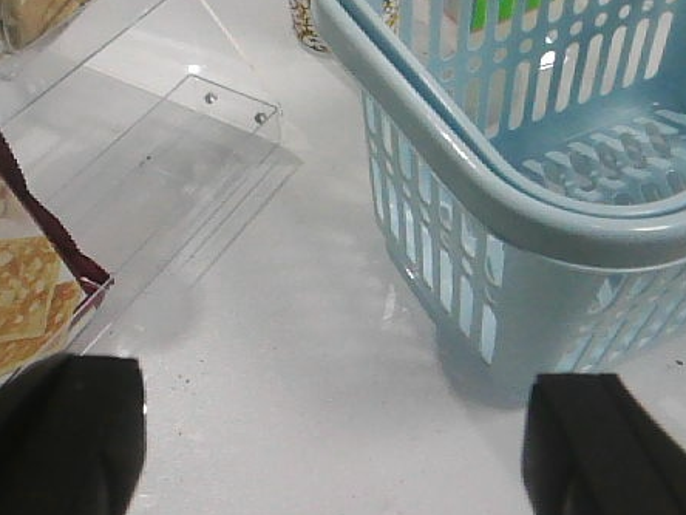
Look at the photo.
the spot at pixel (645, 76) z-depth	21.2 inches
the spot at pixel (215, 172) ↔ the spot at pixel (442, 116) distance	10.9 inches
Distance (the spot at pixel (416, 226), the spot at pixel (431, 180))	2.3 inches
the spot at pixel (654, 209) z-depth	10.1 inches
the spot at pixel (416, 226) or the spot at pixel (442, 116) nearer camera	The spot at pixel (442, 116)
